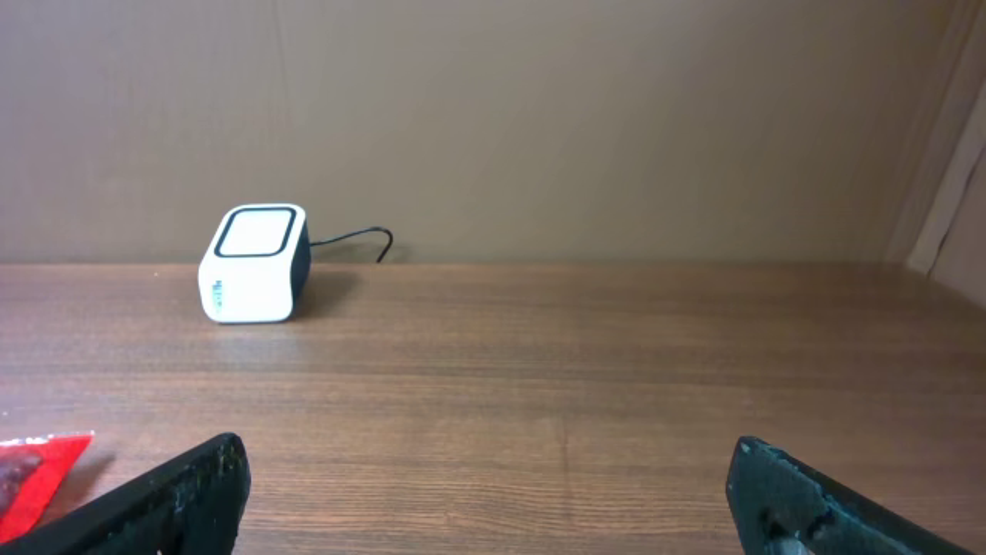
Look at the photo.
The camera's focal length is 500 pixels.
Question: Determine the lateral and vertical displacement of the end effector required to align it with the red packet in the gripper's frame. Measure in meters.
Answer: left 0.279, then down 0.160

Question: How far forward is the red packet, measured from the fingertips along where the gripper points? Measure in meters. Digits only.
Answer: 0.158

